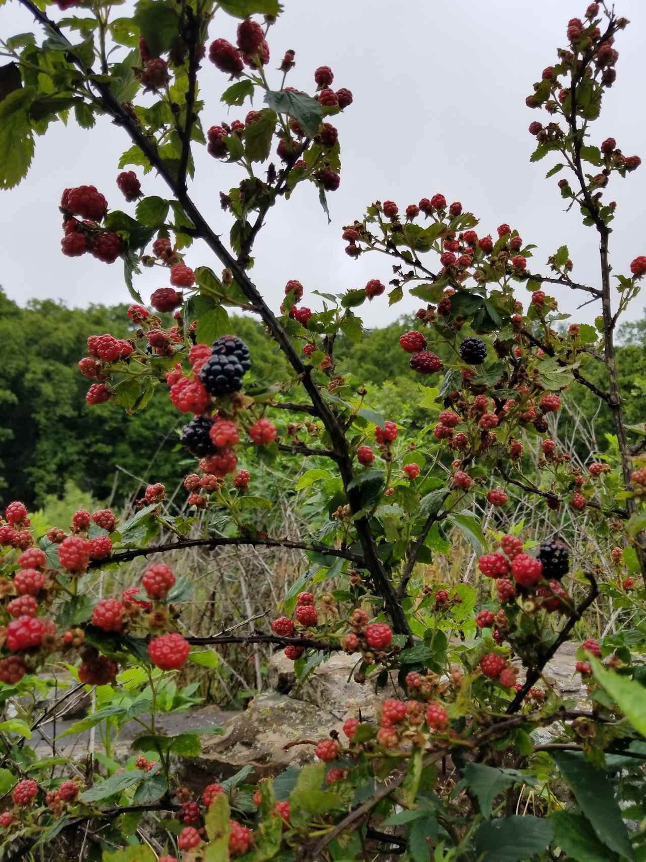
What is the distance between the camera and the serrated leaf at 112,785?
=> 327mm
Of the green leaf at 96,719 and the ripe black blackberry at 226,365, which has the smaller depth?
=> The ripe black blackberry
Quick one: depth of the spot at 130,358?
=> 310mm
